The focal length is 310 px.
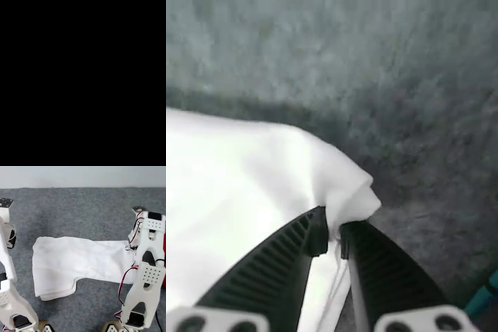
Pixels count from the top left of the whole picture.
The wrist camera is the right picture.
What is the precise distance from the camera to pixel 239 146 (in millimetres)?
118

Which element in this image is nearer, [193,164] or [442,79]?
[442,79]

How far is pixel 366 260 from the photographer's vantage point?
0.325 feet

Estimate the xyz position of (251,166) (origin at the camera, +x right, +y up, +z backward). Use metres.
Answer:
(-0.031, 0.000, -0.121)

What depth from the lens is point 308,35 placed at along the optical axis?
4.00 inches

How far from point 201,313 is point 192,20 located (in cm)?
8.7

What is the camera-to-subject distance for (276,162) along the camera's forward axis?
0.12 metres

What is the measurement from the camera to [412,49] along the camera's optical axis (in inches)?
3.93

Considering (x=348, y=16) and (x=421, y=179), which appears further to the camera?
(x=421, y=179)

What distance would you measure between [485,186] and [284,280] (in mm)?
84

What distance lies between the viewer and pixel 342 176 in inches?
4.65

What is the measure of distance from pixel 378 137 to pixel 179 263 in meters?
0.10

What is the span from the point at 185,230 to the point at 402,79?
108mm

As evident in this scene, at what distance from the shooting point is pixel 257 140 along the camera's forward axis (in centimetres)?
11.6

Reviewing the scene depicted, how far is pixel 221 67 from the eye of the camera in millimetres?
110

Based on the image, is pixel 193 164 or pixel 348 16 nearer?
pixel 348 16

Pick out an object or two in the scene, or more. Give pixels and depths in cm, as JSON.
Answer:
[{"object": "white shirt", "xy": [351, 194], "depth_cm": 12.0}]

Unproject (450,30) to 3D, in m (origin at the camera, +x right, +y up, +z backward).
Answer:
(0.037, 0.042, -0.096)
